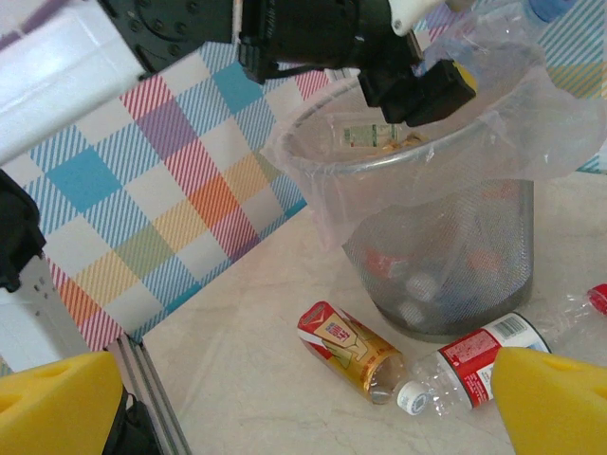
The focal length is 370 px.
Q: Is 6 inches more than the distance from the fingertips to the bin near x=446, y=199?
(a) No
(b) Yes
A: a
Q: Is 25 inches more than the distance from the fingertips to the bag liner near x=560, y=123?
(a) Yes
(b) No
A: a
